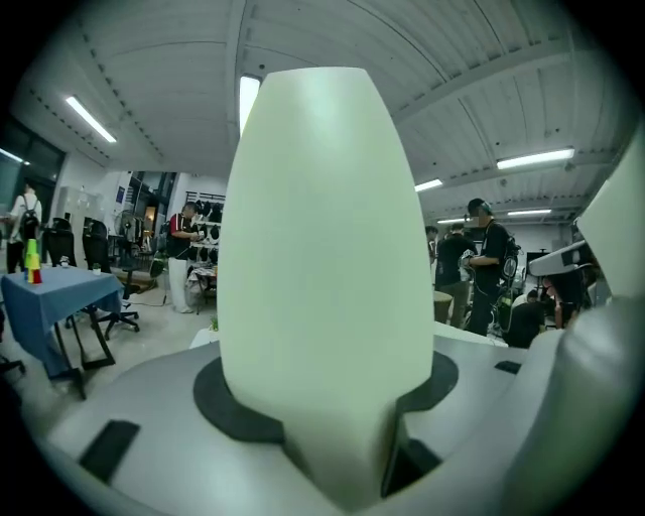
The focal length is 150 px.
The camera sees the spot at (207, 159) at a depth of 2.50 m.
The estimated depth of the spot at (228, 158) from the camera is 2.56 m.
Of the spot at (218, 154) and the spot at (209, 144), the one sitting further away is the spot at (218, 154).
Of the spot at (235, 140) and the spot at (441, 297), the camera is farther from the spot at (235, 140).
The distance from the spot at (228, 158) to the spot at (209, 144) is 0.54 m.
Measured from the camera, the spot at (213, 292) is 2.08 m away.
